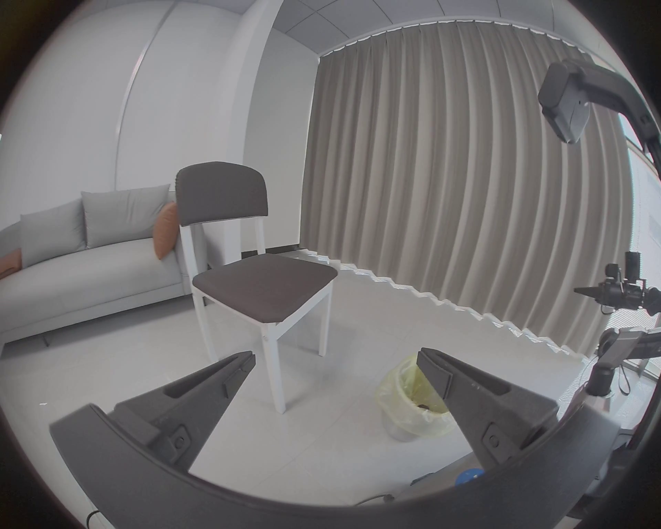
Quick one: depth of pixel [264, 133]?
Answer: 162.7 centimeters
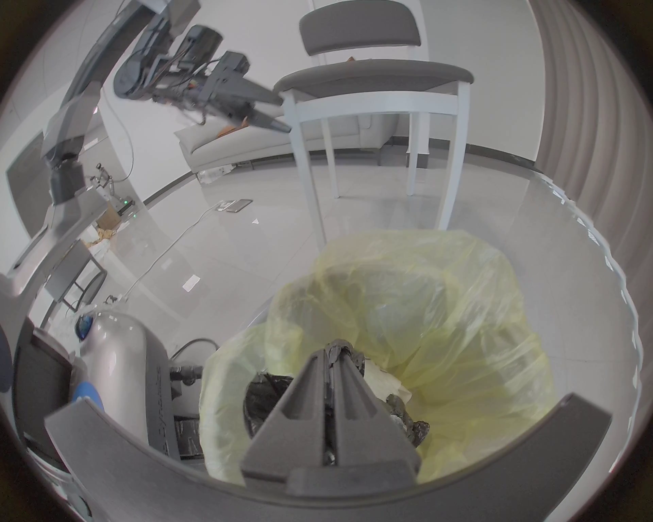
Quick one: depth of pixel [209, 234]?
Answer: 77.1 centimeters
